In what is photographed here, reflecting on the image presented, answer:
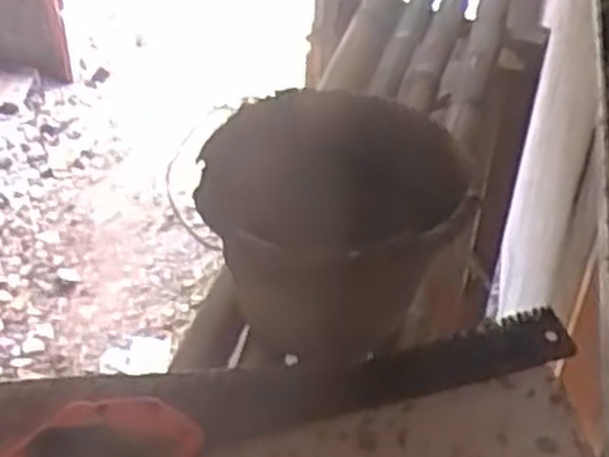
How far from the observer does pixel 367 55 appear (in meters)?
1.581

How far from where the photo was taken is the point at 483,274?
197.0 centimetres

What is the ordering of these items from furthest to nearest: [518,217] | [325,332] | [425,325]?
[518,217], [425,325], [325,332]

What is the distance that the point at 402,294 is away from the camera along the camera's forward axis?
0.908m

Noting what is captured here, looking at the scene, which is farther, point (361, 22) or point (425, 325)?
point (361, 22)

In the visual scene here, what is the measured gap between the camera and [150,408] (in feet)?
2.658

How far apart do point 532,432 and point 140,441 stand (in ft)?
1.161

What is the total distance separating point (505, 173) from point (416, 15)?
13.72 inches

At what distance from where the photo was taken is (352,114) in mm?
1002

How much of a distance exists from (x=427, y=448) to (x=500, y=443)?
0.068m

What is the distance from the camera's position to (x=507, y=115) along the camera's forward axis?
1650mm

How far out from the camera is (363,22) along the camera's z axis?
1.546 meters

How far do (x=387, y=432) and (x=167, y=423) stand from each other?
19.7 cm

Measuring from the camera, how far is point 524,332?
935mm

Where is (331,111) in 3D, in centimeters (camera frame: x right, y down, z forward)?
(3.0, -12.7, 100.6)

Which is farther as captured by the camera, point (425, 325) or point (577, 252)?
point (577, 252)

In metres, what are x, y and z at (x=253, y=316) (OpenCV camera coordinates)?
(-0.054, 0.094, 0.998)

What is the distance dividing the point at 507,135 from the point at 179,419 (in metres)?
1.062

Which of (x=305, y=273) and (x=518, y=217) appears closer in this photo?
(x=305, y=273)

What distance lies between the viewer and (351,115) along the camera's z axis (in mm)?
1003

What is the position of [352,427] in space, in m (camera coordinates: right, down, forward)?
(0.044, 0.180, 0.842)

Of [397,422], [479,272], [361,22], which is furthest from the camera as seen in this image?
[479,272]

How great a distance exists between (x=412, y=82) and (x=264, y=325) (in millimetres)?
628
